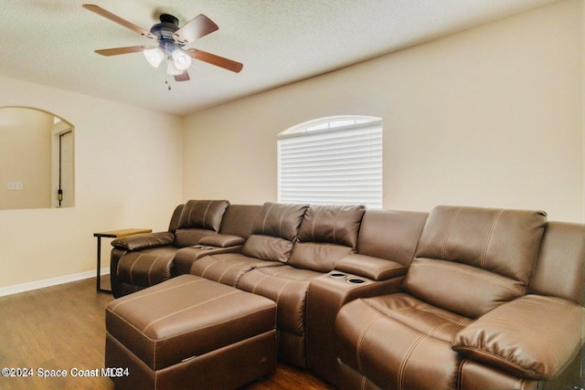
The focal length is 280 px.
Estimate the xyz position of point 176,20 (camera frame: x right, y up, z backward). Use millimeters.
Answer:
(-867, 1309, -2133)

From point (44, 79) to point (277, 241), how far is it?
11.0ft

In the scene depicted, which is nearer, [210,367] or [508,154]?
[210,367]

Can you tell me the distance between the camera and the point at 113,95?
12.8 feet

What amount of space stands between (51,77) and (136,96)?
0.91 metres

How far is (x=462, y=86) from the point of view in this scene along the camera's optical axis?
2.30 metres

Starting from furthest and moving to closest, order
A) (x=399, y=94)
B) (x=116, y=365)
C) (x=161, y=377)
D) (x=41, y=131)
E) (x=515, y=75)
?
(x=41, y=131) > (x=399, y=94) > (x=515, y=75) > (x=116, y=365) > (x=161, y=377)

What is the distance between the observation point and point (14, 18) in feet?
6.95

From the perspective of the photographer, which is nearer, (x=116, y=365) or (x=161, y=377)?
(x=161, y=377)

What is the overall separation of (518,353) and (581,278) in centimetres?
81

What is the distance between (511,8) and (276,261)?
105 inches

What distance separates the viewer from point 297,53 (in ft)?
8.80

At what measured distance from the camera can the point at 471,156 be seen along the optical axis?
2.27 m

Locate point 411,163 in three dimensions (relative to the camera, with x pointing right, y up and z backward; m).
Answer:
(1.09, 0.29, -2.59)

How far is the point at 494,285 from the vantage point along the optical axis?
1.51m

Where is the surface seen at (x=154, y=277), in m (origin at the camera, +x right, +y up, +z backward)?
(-1.36, -0.81, -2.80)

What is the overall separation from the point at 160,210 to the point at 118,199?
27.2 inches

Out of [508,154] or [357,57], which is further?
[357,57]

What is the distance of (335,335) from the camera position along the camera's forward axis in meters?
1.62

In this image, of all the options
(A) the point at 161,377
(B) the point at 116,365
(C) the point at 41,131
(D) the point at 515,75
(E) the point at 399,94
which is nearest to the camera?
(A) the point at 161,377

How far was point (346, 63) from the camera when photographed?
2.90 metres

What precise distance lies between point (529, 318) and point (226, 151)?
390 cm

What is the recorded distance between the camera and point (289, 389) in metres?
1.73
